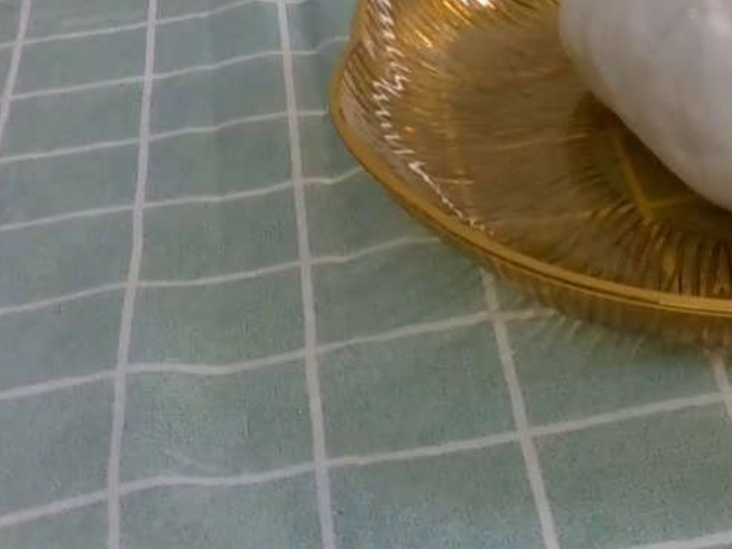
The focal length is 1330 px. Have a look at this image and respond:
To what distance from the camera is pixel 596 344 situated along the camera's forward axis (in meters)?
0.321

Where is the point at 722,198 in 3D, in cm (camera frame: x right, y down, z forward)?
(9.0, -1.9, 33.4)

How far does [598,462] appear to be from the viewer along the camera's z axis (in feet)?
0.955

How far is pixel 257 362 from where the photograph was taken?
0.335 metres

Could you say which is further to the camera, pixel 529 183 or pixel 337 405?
pixel 529 183

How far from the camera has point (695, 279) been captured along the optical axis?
337 mm

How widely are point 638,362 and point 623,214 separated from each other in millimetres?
60

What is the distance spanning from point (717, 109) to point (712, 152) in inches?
0.41

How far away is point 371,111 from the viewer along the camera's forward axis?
0.374 metres

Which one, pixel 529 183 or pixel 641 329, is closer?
pixel 641 329

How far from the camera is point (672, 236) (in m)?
0.352

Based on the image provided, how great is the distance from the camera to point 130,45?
47.7cm

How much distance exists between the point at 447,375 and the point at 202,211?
0.107 m

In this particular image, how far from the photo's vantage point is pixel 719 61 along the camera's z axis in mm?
329

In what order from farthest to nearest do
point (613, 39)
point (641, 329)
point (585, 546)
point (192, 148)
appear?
point (192, 148) → point (613, 39) → point (641, 329) → point (585, 546)

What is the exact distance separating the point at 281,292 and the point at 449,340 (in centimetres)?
5.2

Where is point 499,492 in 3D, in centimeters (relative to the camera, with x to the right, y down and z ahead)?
(2.9, 4.8, 28.9)
